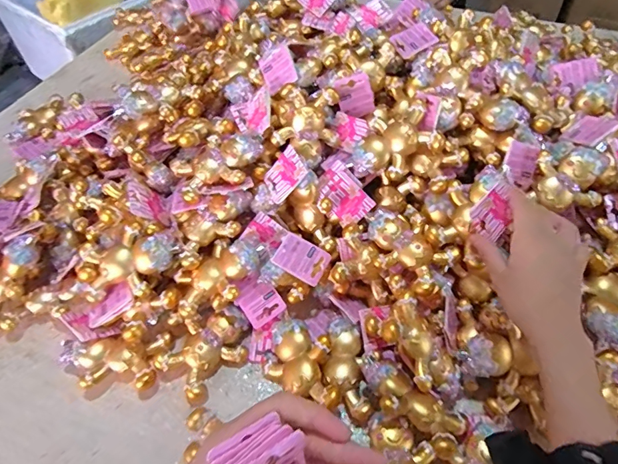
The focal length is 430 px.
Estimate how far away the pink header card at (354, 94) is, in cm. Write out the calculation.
Edges: (349, 75), (362, 117)
True span ≈ 5.7 cm
Apparent span = √((362 − 349)² + (117 − 75)²) = 44 px
Distance = focal length × true span / apparent span = 430 × 5.7 / 44 = 55.7 cm
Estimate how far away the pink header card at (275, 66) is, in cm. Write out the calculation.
Edges: (272, 47), (285, 85)
True span ≈ 5.2 cm
Apparent span = √((285 − 272)² + (85 − 47)²) = 40 px
Distance = focal length × true span / apparent span = 430 × 5.2 / 40 = 55.9 cm
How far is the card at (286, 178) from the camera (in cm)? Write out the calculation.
Edges: (303, 160), (270, 198)
True span ≈ 6.0 cm
Apparent span = √((303 − 270)² + (198 − 160)²) = 50 px
Distance = focal length × true span / apparent span = 430 × 6.0 / 50 = 51.6 cm
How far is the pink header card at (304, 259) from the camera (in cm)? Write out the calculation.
Edges: (278, 246), (324, 272)
True span ≈ 6.2 cm
Apparent span = √((324 − 278)² + (272 − 246)²) = 53 px
Distance = focal length × true span / apparent span = 430 × 6.2 / 53 = 50.3 cm
